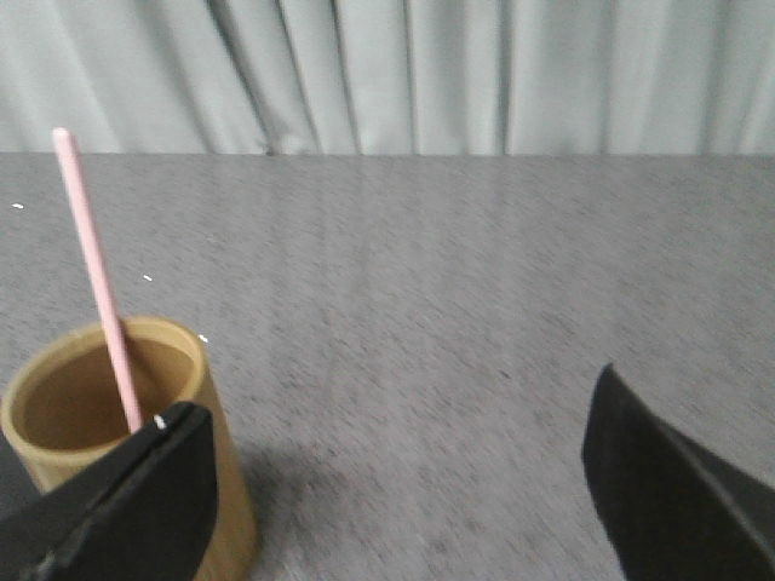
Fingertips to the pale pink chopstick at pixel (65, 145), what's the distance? roughly 22.6 cm
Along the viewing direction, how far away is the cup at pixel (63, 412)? roughly 27.5 cm
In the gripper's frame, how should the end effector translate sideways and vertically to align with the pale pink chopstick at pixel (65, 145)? left 14.5 cm, then up 3.2 cm
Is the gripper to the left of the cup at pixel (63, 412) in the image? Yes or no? no
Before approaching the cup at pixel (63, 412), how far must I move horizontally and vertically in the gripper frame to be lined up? left 15.0 cm, then down 8.3 cm
